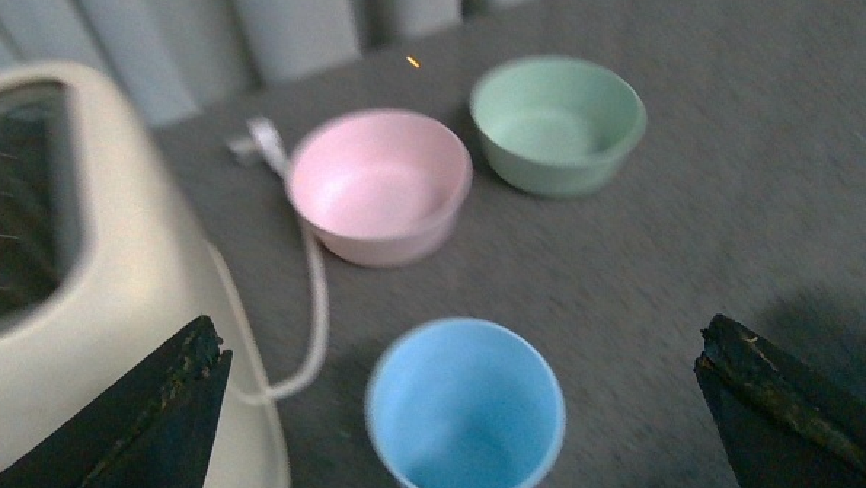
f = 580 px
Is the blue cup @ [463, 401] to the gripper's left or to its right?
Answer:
right
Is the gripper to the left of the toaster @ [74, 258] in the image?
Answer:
no
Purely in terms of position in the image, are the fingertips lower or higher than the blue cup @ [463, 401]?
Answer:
higher
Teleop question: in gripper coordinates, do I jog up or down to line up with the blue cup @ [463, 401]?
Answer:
down
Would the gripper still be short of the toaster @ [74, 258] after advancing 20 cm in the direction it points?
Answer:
no
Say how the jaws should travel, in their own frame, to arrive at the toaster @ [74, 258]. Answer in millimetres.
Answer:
left 118 mm, down 44 mm, forward 82 mm
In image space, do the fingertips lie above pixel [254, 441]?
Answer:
yes
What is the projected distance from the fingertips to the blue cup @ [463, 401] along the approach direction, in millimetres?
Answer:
about 118 mm
